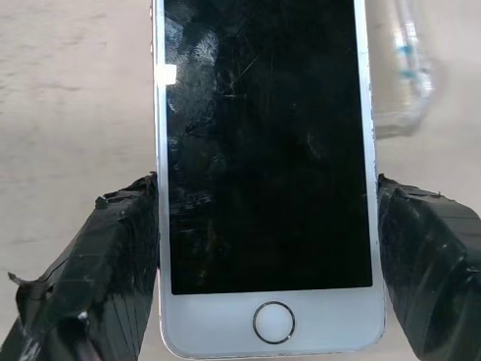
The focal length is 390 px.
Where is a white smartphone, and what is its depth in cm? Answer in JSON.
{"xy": [269, 252], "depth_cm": 9.2}
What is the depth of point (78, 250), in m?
0.07
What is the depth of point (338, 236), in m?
0.09
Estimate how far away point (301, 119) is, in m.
0.09
